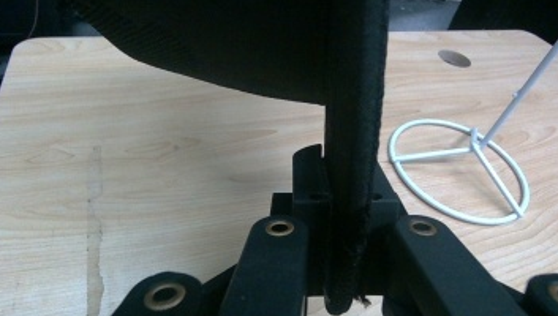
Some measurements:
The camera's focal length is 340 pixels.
How far is the surface at <524, 103> from me, looking through this camera? Report lengths in cm. A rough figure will do. Leave out the unit. -> 43
The surface at <426, 35>: less than 100 centimetres from camera? -> Yes.
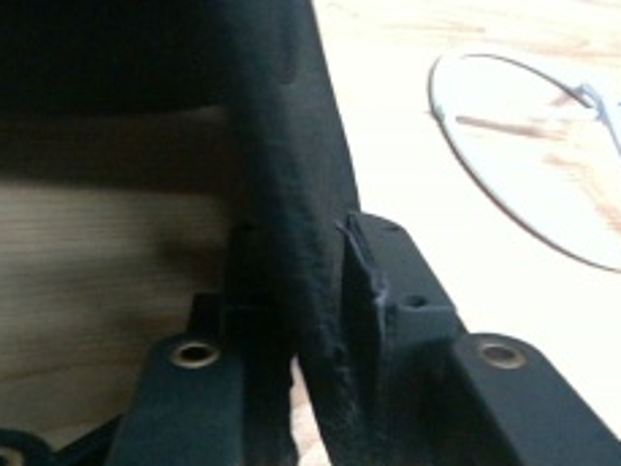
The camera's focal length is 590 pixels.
How far is the surface at <484, 291> from me, looking through this camera? Report lengths in cm. A rough figure will do. Leave out the unit. -> 21
The surface at <17, 407>: less than 23 centimetres from camera? -> Yes.
